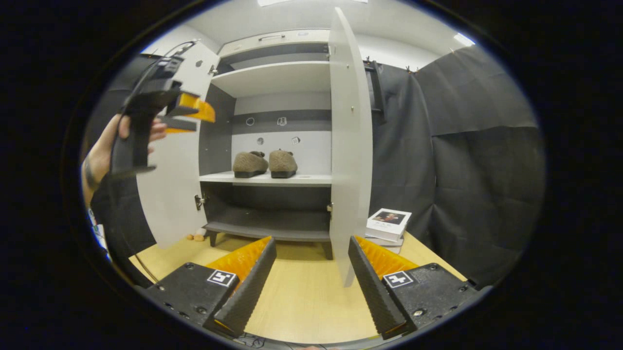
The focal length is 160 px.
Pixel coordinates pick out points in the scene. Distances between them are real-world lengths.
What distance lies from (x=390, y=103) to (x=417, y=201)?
78.9 cm

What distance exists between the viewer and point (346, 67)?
0.675 feet

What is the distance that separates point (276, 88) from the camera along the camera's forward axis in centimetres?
56.2

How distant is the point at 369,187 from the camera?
0.183 meters

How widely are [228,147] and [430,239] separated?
58.87 inches

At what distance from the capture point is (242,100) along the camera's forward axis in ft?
2.052

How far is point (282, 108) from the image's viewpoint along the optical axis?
634 mm

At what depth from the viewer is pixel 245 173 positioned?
0.426 meters

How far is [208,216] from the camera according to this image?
493 mm

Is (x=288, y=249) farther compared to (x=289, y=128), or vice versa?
(x=289, y=128)

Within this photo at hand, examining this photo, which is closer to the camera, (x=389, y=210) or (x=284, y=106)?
(x=284, y=106)

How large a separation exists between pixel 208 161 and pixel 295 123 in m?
0.415

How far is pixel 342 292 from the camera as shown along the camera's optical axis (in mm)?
316

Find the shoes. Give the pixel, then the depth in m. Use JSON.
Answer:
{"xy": [249, 164], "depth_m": 0.428}

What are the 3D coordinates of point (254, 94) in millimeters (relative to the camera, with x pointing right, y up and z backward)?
(-276, 456, -603)

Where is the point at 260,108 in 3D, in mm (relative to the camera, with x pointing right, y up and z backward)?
(-243, 375, -636)

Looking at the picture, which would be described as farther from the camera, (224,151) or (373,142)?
(373,142)

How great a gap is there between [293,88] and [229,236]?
0.816m

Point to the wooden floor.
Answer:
(302,301)
